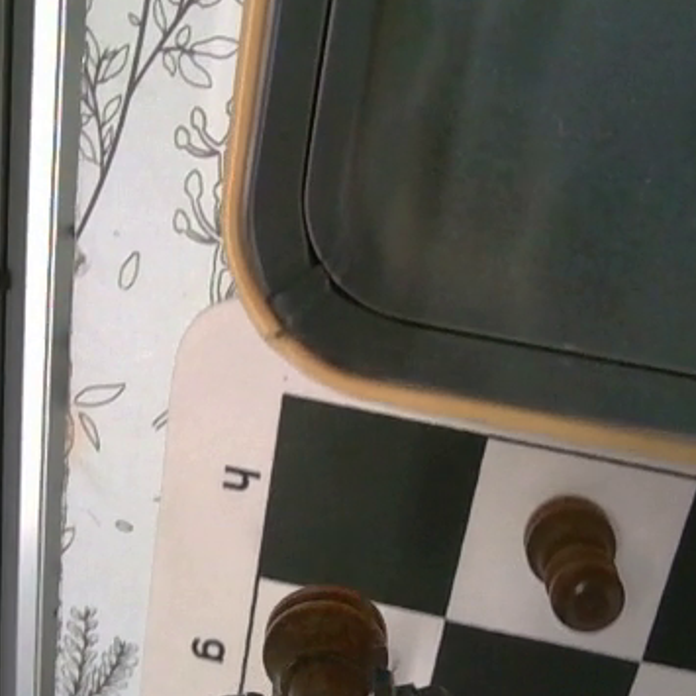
How wide does the dark brown pawn at column 571, row 530 measure? Answer in a sentence.
To fit around the dark brown pawn at column 571, row 530, the fingers should spread 1.3 centimeters.
How far into the scene is the dark brown pawn at column 571, row 530, counting from the camera? Answer in a sentence.
The distance between the lens and the dark brown pawn at column 571, row 530 is 14.2 centimeters.
